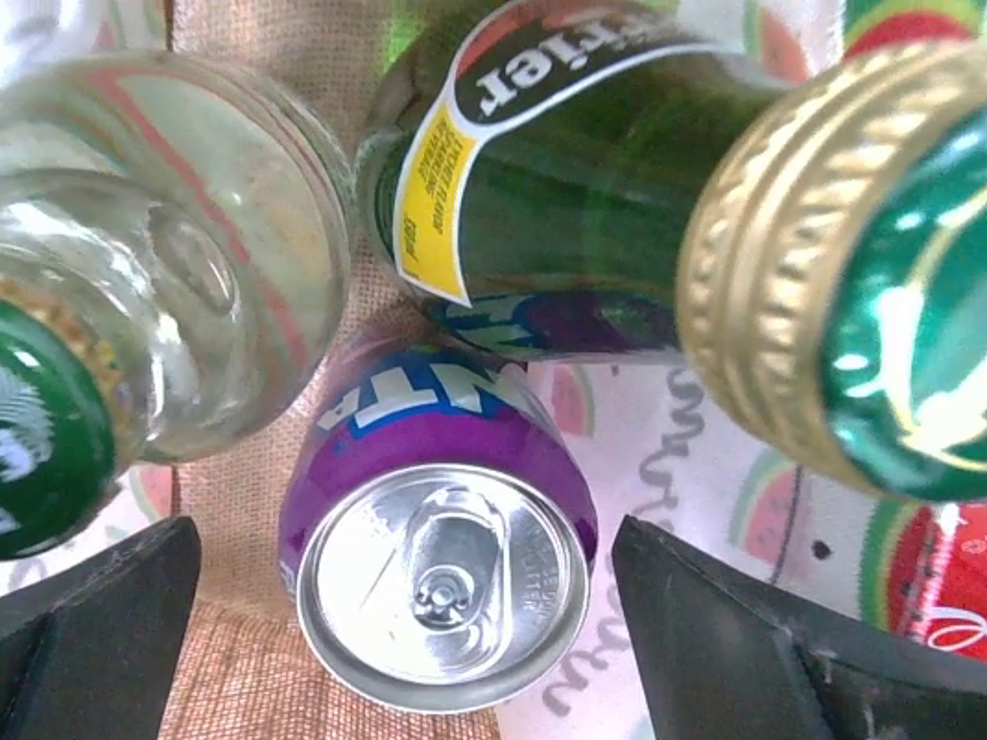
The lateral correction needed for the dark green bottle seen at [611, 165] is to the right.
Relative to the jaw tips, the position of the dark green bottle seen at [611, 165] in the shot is higher.
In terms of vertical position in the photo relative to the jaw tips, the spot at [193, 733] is further down.
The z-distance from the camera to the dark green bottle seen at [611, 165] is 0.07 m.
